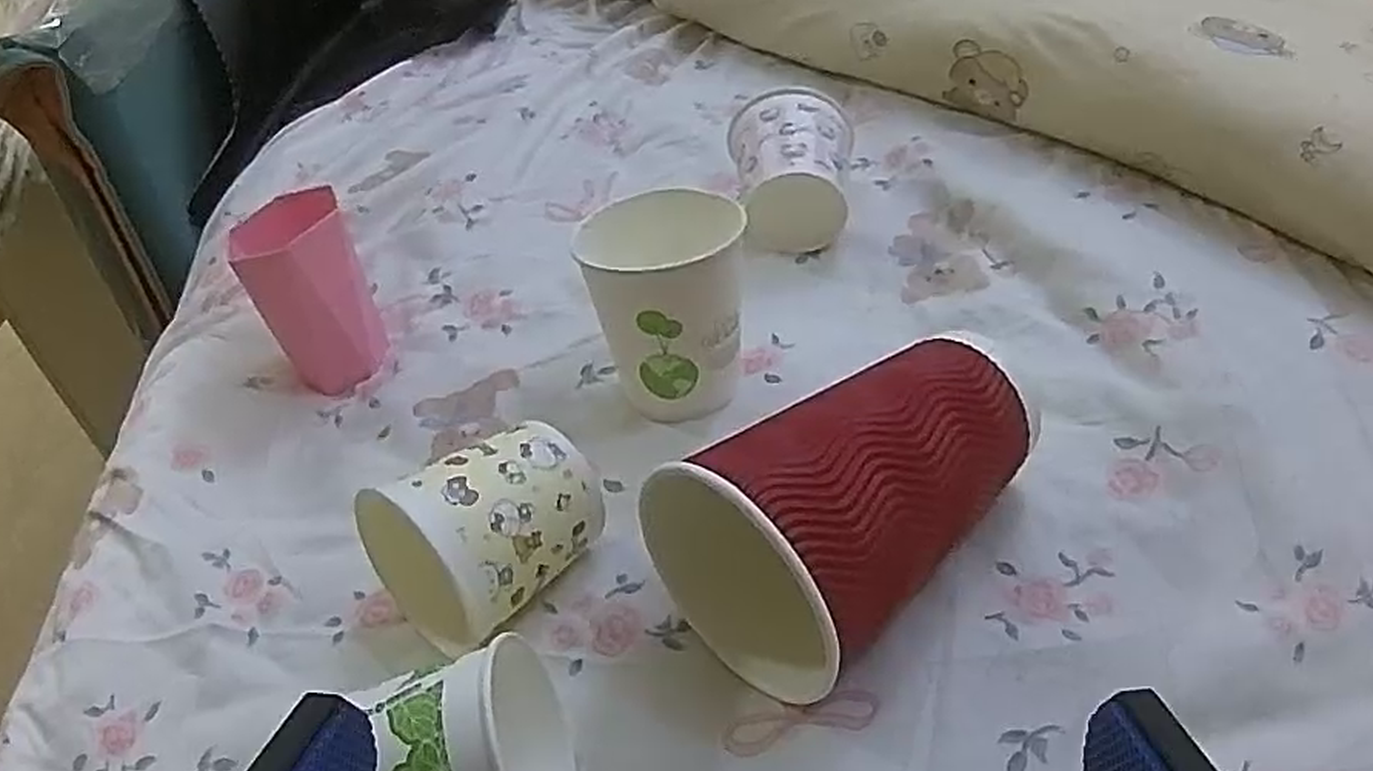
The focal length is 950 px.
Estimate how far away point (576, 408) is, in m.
0.420
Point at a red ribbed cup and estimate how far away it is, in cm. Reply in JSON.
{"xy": [787, 539], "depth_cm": 25.2}
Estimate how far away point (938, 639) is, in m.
0.304
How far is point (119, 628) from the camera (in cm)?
34.4
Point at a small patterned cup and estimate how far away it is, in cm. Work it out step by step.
Pixel: (462, 539)
Edge pixels: (451, 453), (527, 604)
Size in pixels = √((527 − 451)² + (604 − 453)²) = 169 px
True size ≈ 5.7 cm
Depth = focal length × true size ÷ size in pixels = 950 × 5.7 ÷ 169 = 32.0 cm
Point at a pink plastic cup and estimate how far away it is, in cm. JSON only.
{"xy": [291, 254], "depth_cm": 40.5}
